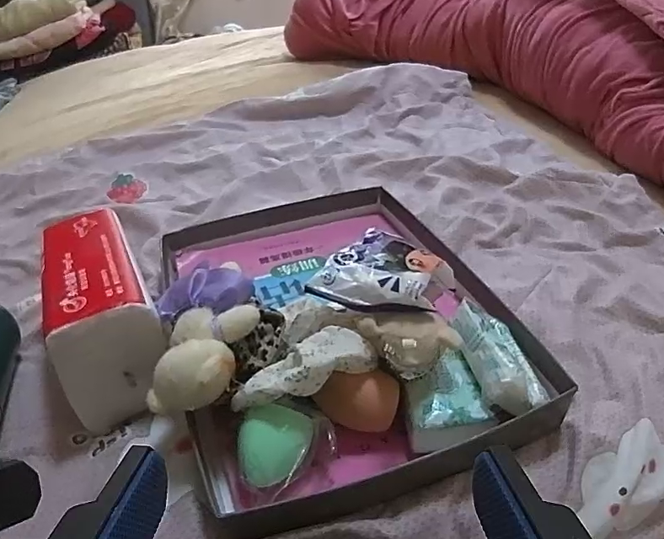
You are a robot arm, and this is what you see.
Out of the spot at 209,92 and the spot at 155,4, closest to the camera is the spot at 209,92.
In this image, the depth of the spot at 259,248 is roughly 48.2 cm.
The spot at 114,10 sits 214.6 cm from the camera.
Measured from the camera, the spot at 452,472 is 27.6 cm away.
